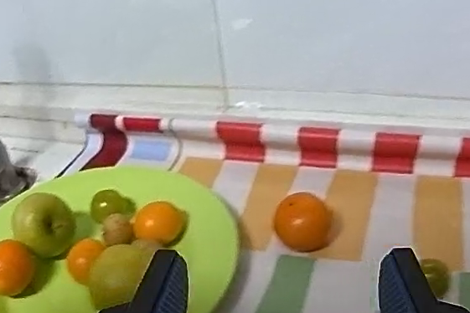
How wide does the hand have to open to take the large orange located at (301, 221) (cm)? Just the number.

4.0

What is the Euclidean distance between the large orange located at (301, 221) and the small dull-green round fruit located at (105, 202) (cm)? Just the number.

15.2

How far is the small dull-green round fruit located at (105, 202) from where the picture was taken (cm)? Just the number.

37.9

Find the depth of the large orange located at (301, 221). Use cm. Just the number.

34.7

